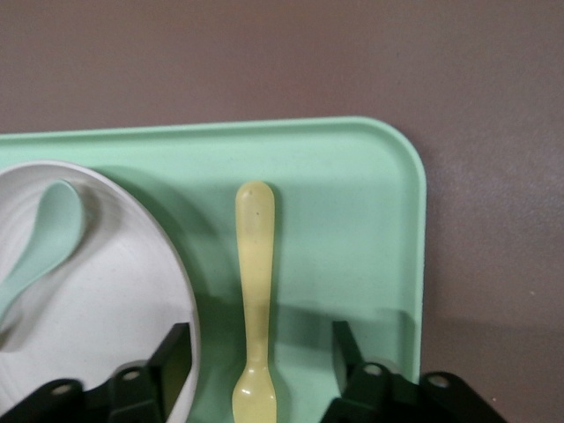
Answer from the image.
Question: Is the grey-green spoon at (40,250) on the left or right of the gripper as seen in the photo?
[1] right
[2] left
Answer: [2]

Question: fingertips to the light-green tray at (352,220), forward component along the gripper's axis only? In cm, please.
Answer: 1.7 cm.

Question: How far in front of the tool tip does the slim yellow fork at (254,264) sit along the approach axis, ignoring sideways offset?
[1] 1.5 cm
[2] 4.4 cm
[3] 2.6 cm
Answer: [3]

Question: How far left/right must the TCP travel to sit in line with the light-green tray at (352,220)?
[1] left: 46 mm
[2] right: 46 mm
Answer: [2]

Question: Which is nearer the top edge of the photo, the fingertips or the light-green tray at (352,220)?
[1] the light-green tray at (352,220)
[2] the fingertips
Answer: [1]

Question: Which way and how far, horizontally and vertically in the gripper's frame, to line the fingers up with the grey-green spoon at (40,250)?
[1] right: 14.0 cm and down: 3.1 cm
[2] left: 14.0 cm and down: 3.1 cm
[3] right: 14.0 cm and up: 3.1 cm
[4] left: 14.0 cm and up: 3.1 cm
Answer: [4]

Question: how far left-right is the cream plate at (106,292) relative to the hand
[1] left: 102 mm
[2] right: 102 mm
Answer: [1]

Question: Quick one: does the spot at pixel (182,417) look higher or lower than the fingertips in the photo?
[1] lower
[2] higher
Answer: [1]

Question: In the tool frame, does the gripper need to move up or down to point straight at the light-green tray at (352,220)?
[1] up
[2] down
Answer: [1]

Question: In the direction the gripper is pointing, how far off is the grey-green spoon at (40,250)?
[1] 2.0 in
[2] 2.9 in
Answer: [1]

